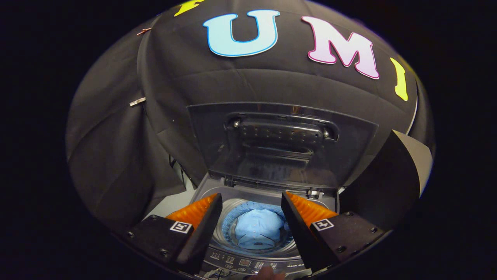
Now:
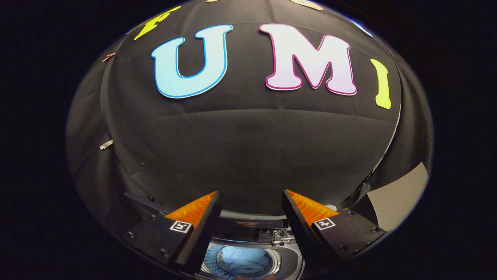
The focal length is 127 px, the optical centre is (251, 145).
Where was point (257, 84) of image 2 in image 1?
[300, 55]
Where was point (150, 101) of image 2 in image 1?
[200, 59]
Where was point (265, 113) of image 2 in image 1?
[306, 77]
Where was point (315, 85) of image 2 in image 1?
[346, 64]
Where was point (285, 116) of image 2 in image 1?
[322, 83]
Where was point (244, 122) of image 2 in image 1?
[287, 82]
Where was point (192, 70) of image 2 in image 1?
[245, 37]
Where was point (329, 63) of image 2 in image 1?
[357, 51]
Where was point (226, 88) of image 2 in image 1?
[276, 54]
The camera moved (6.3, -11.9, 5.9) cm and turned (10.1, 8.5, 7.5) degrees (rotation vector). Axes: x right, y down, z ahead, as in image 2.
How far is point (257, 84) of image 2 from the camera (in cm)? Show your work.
In image 1: (300, 55)
Lens distortion: too large to triangulate
Depth by eye ≈ 33.7 cm
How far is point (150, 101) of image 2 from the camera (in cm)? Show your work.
In image 1: (200, 59)
Lens distortion: too large to triangulate
Depth by eye ≈ 34.9 cm
